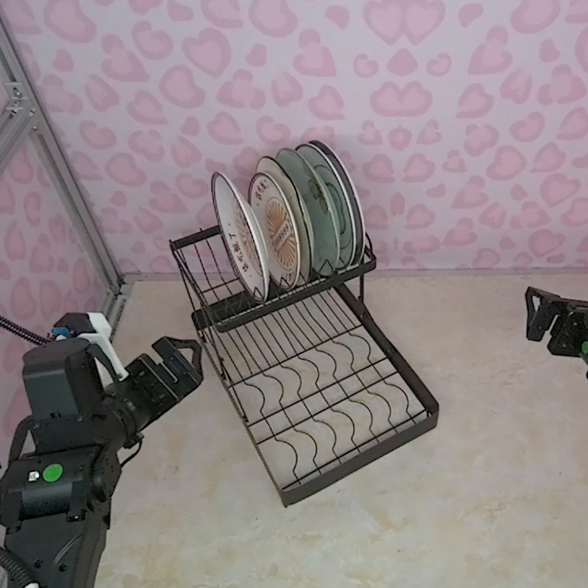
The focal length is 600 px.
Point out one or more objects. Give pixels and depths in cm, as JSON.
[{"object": "dark green rim plate", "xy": [360, 231], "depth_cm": 85.6}, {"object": "white plate quatrefoil emblem", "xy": [347, 252], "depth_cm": 88.4}, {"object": "black wire dish rack", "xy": [336, 391], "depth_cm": 103.5}]
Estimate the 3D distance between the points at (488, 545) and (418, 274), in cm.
57.6
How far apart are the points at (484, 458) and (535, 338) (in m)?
0.30
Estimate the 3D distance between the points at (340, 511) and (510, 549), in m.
0.26
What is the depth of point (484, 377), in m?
1.07
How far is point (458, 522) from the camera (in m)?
0.90
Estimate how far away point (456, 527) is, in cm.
90.4
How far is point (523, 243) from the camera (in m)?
1.22
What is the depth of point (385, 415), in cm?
99.9
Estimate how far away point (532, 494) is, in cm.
93.1
